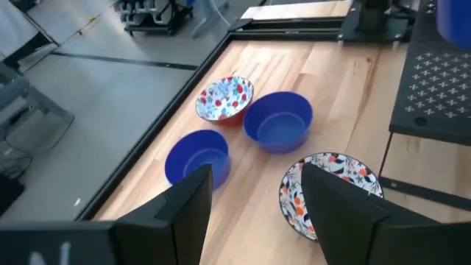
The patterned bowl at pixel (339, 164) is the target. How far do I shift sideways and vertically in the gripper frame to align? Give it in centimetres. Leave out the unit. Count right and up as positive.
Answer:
[+13, -9]
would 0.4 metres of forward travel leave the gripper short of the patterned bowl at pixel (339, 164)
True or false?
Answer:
false
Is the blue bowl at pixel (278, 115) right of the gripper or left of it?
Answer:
right
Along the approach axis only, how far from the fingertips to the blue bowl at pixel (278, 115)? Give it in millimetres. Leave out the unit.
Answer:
352
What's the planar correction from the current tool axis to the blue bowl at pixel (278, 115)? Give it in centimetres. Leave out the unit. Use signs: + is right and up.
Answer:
[+7, -7]
